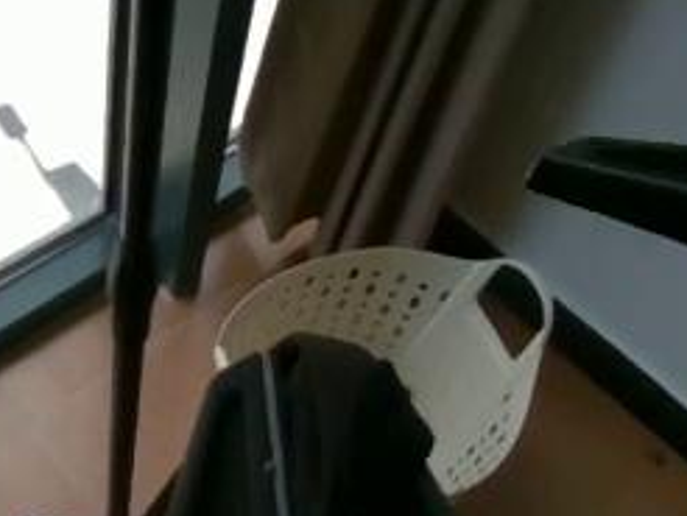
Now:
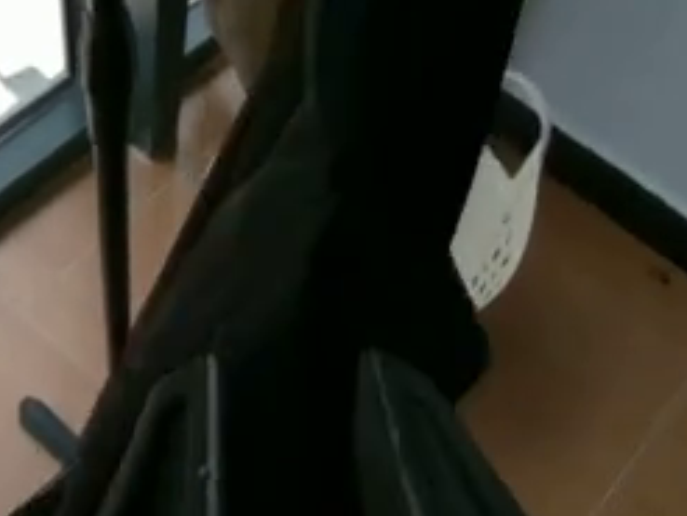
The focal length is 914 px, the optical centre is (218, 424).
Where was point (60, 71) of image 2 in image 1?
[97, 202]
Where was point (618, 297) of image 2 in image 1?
[612, 472]
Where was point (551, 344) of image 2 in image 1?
[543, 513]
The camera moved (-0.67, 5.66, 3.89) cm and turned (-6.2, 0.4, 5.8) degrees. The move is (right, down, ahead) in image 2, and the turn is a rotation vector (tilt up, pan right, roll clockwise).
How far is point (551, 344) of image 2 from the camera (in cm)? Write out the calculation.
Match in image 1: (543, 513)
Lens distortion: small
With the camera's turn undone = (543, 513) rotated by (6.2, -0.4, -5.8) degrees = (537, 381)
Shift in y = 381 − 344 = 37 px
Pixels from centre = 381 − 424 = -43 px
Depth = (focal length × move down − pixels from centre × move ahead) ÷ shift = (914 × 5.66 − (-43) × 3.89) ÷ 37 = (5173.24 − (-167.27)) ÷ 37 = 5340.51 ÷ 37 = 144.3 cm
